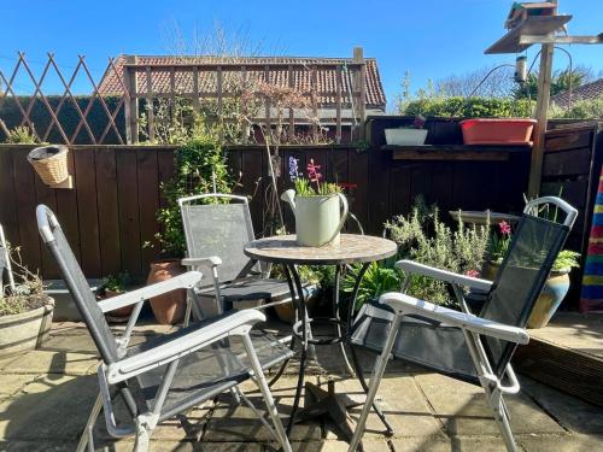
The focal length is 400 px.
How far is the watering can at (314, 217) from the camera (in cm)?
170.5
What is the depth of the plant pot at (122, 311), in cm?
291.0
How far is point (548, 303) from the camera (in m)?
2.350
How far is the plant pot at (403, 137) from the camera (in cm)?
310.0
